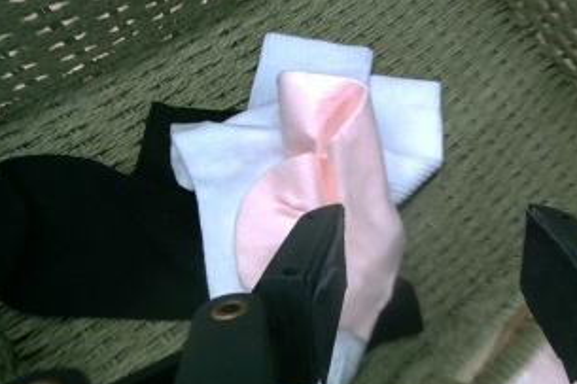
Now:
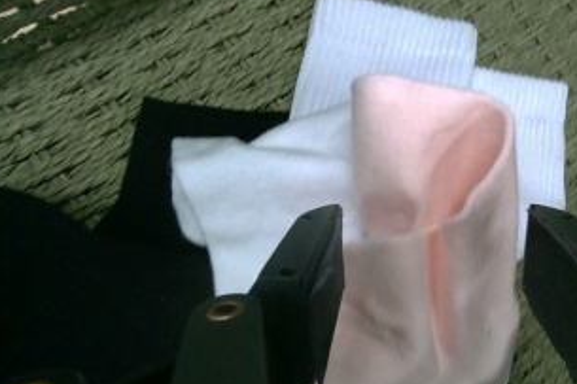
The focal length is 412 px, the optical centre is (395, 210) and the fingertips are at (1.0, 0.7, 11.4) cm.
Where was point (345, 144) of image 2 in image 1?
[278, 120]
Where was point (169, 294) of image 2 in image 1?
[170, 215]
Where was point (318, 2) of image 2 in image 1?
[264, 40]
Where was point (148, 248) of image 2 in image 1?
[156, 186]
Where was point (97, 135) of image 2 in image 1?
[121, 130]
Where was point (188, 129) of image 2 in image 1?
[180, 119]
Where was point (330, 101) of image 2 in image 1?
[273, 100]
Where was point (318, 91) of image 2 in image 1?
[265, 94]
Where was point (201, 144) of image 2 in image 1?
[188, 125]
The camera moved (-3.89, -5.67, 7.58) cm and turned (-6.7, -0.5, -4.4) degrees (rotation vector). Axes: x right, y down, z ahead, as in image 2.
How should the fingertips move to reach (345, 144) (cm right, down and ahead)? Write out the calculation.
Same point in image 1: (278, 120)
Lens distortion: small
Without the rotation = (278, 120) rotated by (6.7, 0.5, 4.4) degrees = (287, 59)
Disparity in y = 59 - 144 = -85 px
Pixels from centre = 59 - 210 = -151 px
Depth = (focal length * move down - pixels from centre * move ahead) / disparity = (412 * (-5.67) - (-151) * 7.58) / (-85) = (-2336.04 - (-1144.58)) / (-85) = -1191.46 / (-85) = 14.0 cm
Right of the camera = (x - centre x) * depth / focal length = (345 - 395) * 14.0 / 412 = -1.7 cm
Down from the camera = (y - centre y) * depth / focal length = (144 - 210) * 14.0 / 412 = -2.2 cm
From the fingertips = (right, down, depth) - fingertips = (-1.7, -2.2, 14.0) - (1.0, 0.7, 11.4) = (-2.7, -2.9, 2.6) cm
Between the fingers? no
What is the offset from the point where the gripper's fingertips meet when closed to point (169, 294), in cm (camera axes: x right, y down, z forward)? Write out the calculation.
Same point in image 1: (170, 215)
Lens distortion: small
Without the rotation = (170, 215) rotated by (6.7, 0.5, 4.4) degrees = (175, 150)
Disparity in y = 150 - 294 = -144 px
Pixels from centre = 150 - 210 = -60 px
Depth = (focal length * move down - pixels from centre * move ahead) / disparity = (412 * (-5.67) - (-60) * 7.58) / (-144) = (-2336.04 - (-454.8)) / (-144) = -1881.24 / (-144) = 13.1 cm
Right of the camera = (x - centre x) * depth / focal length = (169 - 395) * 13.1 / 412 = -7.2 cm
Down from the camera = (y - centre y) * depth / focal length = (294 - 210) * 13.1 / 412 = 2.7 cm
From the fingertips = (right, down, depth) - fingertips = (-7.2, 2.7, 13.1) - (1.0, 0.7, 11.4) = (-8.2, 2.0, 1.7) cm
Between the fingers? no
